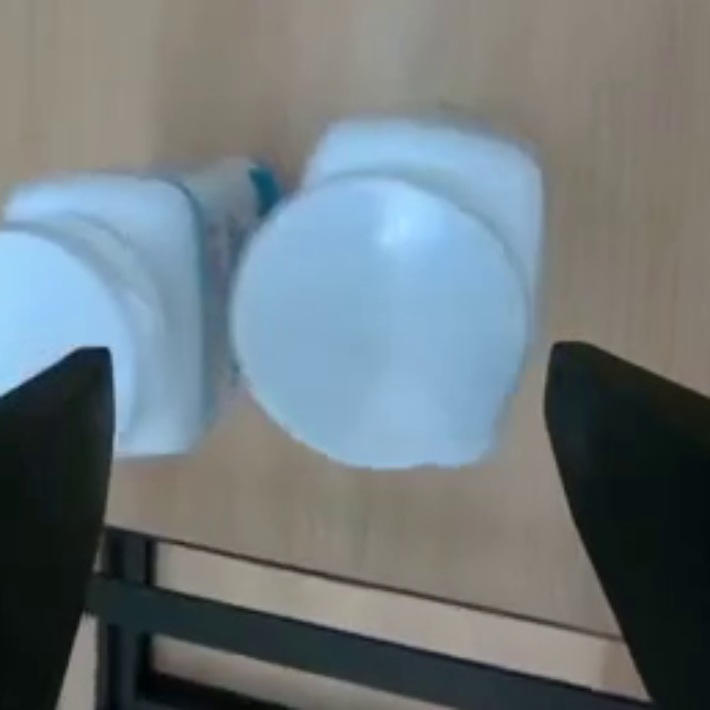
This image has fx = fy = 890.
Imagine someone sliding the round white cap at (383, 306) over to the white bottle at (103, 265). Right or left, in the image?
left

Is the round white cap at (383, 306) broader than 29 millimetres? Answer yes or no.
yes

